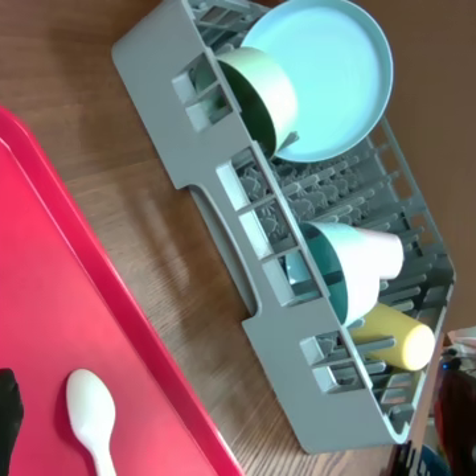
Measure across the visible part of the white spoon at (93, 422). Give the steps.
Physical span ≈ 2.9 cm
Edge pixels: (70, 422), (114, 422)
Span in pixels = 114 - 70 = 44 px
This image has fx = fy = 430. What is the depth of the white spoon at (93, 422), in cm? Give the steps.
Distance from the camera = focal length · physical span / span in pixels = 430 · 2.9 / 44 = 28.3 cm
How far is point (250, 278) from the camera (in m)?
0.431
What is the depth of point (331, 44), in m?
0.490
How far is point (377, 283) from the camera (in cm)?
41.2
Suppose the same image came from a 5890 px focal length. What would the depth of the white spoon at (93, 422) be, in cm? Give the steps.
Distance from the camera = focal length · physical span / span in pixels = 5890 · 2.9 / 44 = 388.2 cm
